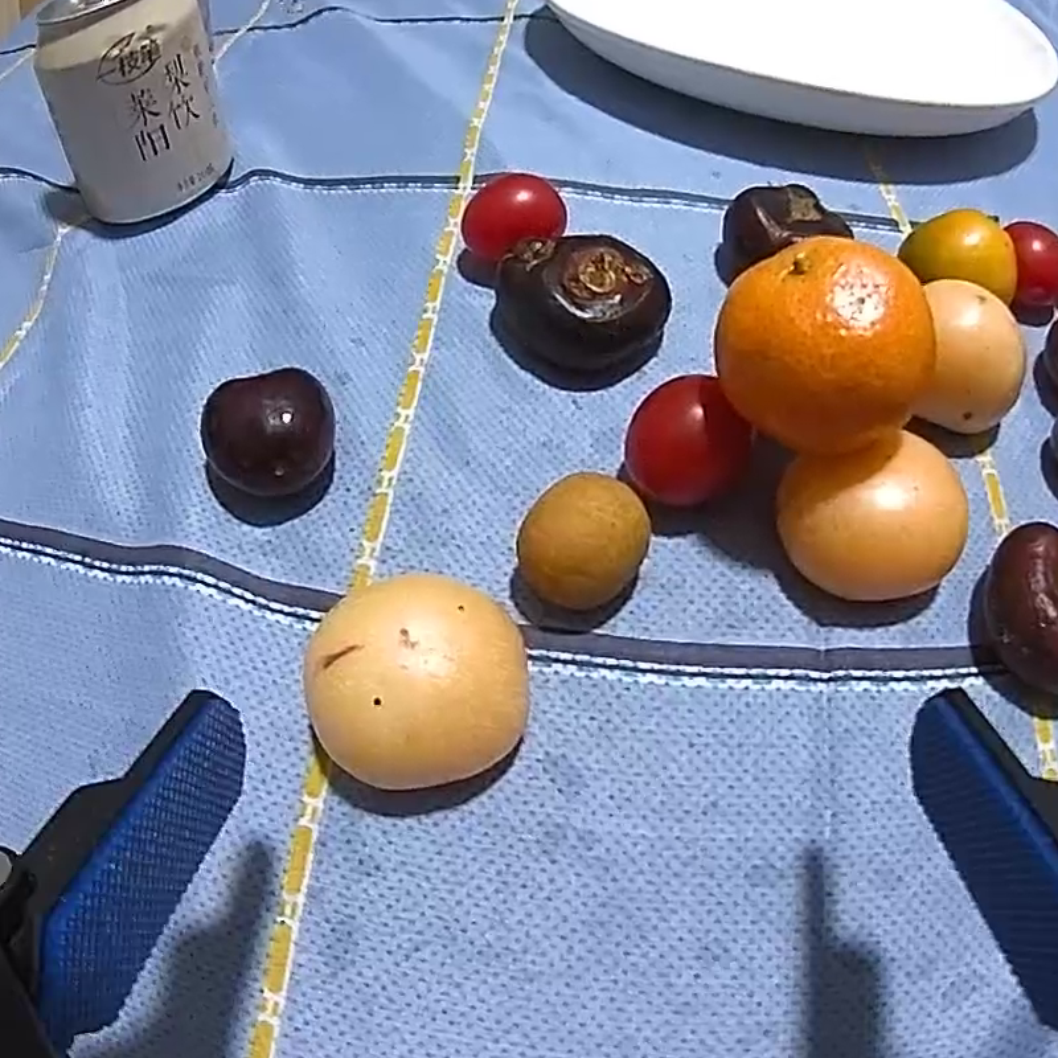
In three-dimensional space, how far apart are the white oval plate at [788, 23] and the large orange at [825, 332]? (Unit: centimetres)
roughly 31.8 centimetres
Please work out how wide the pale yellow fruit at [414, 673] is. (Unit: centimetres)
Probably around 4.1 centimetres.
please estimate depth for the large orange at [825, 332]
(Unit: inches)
Roughly 5.8 inches from the viewpoint.
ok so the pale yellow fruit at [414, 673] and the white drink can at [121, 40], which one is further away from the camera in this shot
The white drink can is further.
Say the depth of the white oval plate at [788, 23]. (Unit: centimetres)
Its depth is about 37.3 centimetres.
